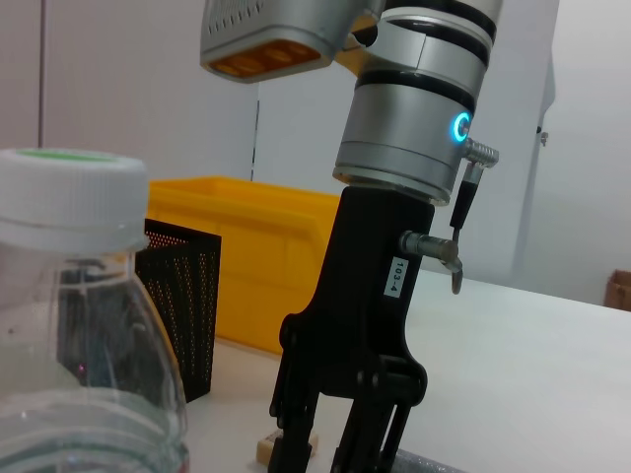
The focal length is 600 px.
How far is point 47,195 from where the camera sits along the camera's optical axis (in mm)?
117

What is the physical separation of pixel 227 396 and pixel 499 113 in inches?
22.50

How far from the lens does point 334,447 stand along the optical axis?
0.364m

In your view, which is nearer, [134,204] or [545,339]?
[134,204]

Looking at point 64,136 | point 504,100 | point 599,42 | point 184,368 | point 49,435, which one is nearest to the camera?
point 49,435

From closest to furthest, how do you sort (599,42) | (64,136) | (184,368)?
1. (184,368)
2. (64,136)
3. (599,42)

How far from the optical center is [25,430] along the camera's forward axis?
0.123m

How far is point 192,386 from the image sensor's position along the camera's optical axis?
399 mm

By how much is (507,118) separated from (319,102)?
26.3 centimetres

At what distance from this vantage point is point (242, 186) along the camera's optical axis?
619mm

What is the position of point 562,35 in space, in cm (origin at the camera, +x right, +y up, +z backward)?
(97.5, 78.5, -233.3)

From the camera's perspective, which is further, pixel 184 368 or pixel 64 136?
pixel 64 136

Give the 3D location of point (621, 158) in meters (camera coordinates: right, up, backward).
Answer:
(1.209, 0.315, -2.345)

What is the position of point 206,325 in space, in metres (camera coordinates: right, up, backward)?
(-0.068, -0.057, -0.397)

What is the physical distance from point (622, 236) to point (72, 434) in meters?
2.610

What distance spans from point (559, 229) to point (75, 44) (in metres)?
2.259

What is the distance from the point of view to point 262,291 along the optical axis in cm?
48.3

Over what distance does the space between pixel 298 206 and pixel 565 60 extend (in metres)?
2.124

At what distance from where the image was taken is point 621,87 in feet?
7.533

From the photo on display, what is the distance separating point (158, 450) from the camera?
139 mm

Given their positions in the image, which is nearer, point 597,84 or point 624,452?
point 624,452

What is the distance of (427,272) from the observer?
837mm

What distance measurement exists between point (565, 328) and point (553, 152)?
1954 millimetres
